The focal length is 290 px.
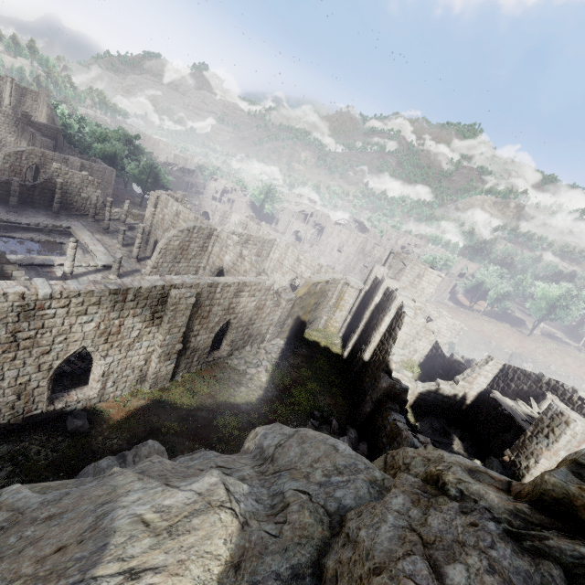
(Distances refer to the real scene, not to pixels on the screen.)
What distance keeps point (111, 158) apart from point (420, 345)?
61283 millimetres

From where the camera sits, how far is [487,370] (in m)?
22.4

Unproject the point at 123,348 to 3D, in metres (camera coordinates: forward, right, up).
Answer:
(13.77, -7.94, -2.65)

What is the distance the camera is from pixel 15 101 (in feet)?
181

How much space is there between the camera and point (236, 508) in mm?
3883

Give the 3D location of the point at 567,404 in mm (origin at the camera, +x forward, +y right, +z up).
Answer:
(16906, 15876, -6472)

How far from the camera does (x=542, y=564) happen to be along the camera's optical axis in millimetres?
2758

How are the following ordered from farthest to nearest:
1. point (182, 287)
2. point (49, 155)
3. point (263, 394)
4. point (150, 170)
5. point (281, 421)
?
point (150, 170) > point (49, 155) > point (263, 394) > point (281, 421) > point (182, 287)

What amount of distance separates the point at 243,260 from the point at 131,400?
45.6 ft

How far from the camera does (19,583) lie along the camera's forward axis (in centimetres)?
288

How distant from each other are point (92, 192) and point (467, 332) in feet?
222

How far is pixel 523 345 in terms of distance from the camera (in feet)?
193

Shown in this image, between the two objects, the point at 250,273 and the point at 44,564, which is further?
the point at 250,273

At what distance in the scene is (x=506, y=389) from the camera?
21016 millimetres

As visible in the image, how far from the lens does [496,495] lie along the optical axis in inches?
136

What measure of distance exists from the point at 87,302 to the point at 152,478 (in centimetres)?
906

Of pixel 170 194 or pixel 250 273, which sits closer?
pixel 250 273

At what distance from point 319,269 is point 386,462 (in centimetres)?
2513

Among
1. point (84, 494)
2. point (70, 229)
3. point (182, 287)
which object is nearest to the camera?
point (84, 494)

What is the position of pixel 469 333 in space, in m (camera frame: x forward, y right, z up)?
(59.62, 36.05, -8.29)

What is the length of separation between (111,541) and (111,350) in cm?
1176

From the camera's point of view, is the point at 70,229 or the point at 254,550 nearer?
the point at 254,550

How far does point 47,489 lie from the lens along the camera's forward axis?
4.37 meters
